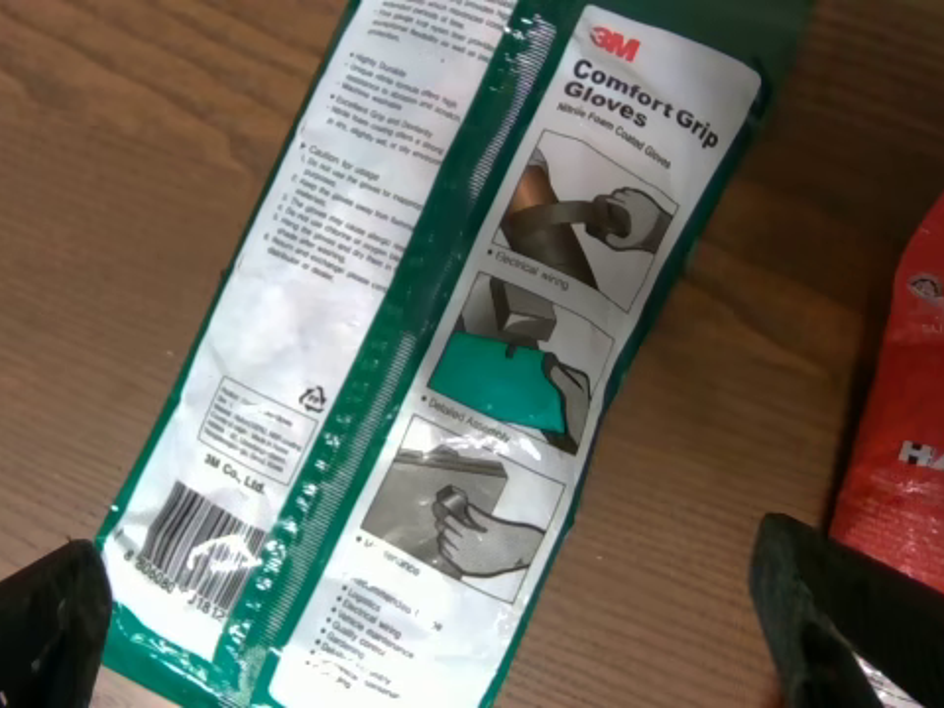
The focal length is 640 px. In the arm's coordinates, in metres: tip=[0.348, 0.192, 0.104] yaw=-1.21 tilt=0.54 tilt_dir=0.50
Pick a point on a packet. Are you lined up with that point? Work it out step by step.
Packet: pixel (337, 522)
Spot straight below the gripper: (440, 503)
Gap right in the picture ≈ -0.031 m
Gap up in the picture ≈ -0.006 m
Picture right, in the arm's axes = (cos(yaw), sin(yaw)) = (cos(-1.21), sin(-1.21)) = (0.353, -0.936)
Picture up, in the arm's axes = (-sin(yaw), cos(yaw)) = (0.936, 0.353)
Move = gap right × picture right + gap up × picture up = -0.031 × (0.353, -0.936) + (-0.006) × (0.936, 0.353) = (-0.017, 0.027) m
New position = tip + move = (0.348, 0.192) + (-0.017, 0.027) = (0.331, 0.219) m
Length of the move = √((-0.017)² + 0.027²) = 0.032 m
Lined up (within 0.02 m)? 0.032 ≥ 0.02, so no
